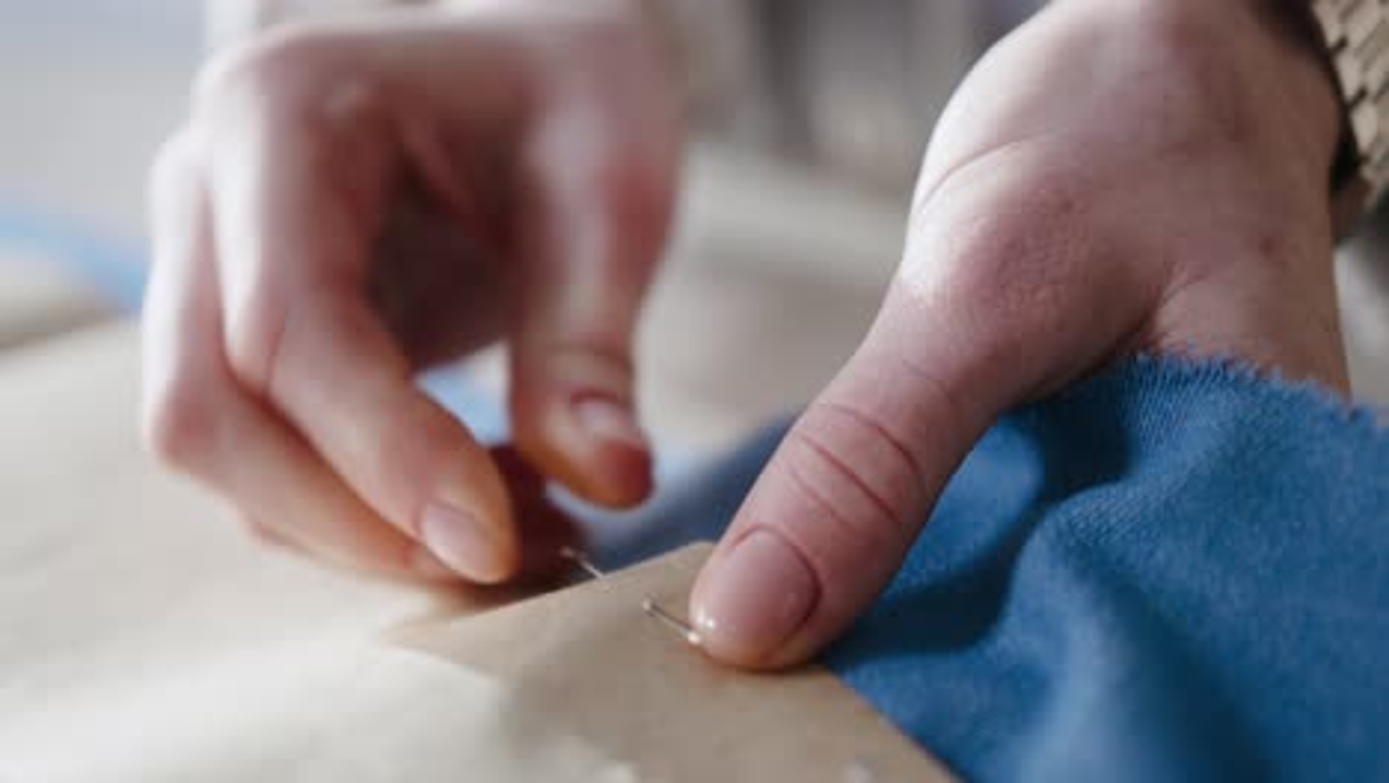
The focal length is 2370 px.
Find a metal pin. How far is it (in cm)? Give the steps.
Pixel: (645, 603)
Edges: (562, 547), (698, 642)
Size in pixels = √((698 - 562)² + (642 - 547)²) = 166 px
Real size ≈ 2.2 cm
Distance from the camera = focal length · real size / size in pixels = 2370 · 2.2 / 166 = 31.4 cm
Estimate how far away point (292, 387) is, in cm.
39.5
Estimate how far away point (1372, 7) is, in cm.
36.7
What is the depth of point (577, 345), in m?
0.42
